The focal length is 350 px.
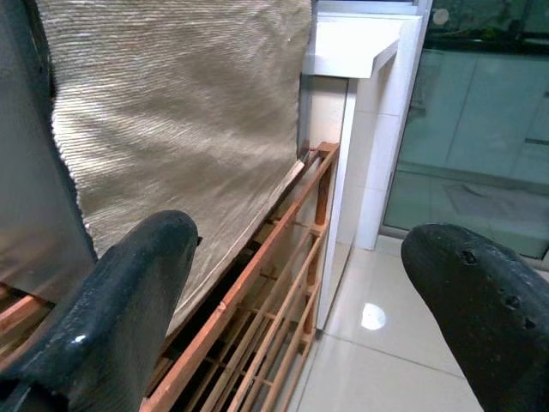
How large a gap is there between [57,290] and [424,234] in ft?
0.882

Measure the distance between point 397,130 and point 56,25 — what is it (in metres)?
1.003

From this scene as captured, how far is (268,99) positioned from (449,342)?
0.953 feet

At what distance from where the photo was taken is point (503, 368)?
0.065m

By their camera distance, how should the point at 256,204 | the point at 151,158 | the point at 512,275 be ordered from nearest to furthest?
the point at 512,275 → the point at 151,158 → the point at 256,204

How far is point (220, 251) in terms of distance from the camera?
0.298m

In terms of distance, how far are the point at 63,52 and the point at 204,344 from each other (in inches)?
8.69

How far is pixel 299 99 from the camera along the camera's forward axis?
0.445 metres

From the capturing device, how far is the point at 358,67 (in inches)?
22.52

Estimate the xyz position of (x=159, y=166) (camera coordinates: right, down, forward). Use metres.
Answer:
(-0.068, -0.022, 0.210)

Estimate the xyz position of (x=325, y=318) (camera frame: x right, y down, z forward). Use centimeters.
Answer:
(13.9, 29.9, 89.2)

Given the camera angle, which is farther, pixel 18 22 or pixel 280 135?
pixel 280 135

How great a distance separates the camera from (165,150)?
210 mm

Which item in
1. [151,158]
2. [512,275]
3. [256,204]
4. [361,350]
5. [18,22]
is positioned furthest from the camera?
[361,350]

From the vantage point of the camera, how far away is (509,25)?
3.404 ft

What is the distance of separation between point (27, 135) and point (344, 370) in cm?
90.0

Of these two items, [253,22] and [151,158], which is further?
[253,22]

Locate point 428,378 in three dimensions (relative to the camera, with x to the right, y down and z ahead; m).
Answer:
(0.399, 0.445, 0.867)

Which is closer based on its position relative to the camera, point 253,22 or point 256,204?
point 253,22

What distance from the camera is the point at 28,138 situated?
182 mm

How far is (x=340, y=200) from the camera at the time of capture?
0.714m

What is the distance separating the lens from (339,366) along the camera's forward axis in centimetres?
88.9

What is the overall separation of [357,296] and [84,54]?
3.339ft
